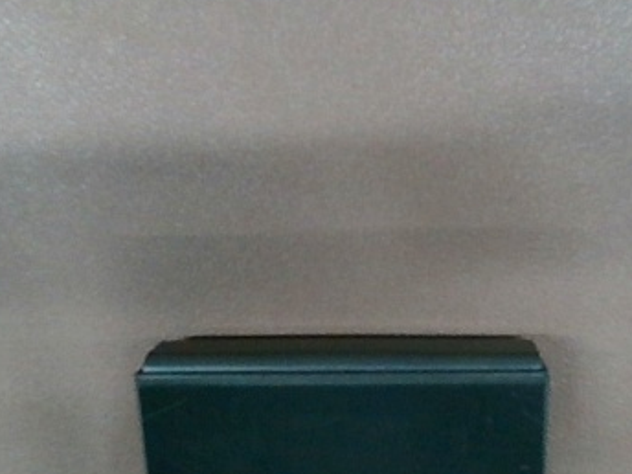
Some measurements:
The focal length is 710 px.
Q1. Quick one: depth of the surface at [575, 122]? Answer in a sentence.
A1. The surface at [575, 122] sits about 12.1 cm away.

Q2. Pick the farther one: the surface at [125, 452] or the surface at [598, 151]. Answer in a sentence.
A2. The surface at [125, 452], it's more distant.

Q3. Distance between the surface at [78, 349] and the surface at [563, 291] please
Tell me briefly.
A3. approx 9.4 cm

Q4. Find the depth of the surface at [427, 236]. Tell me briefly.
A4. Estimated at 12.8 cm.

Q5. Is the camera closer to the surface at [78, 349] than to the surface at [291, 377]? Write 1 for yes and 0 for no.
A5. 0

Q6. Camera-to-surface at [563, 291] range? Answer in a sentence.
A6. The depth is 12.6 cm.

